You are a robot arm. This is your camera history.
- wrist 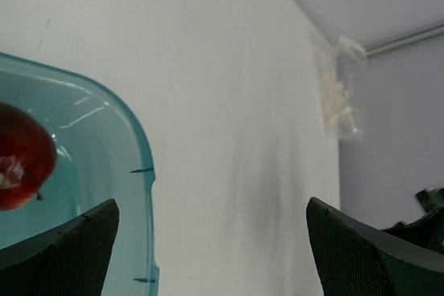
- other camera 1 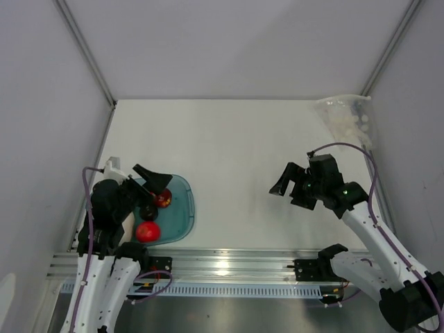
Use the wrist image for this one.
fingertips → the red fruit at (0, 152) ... 15.4 centimeters
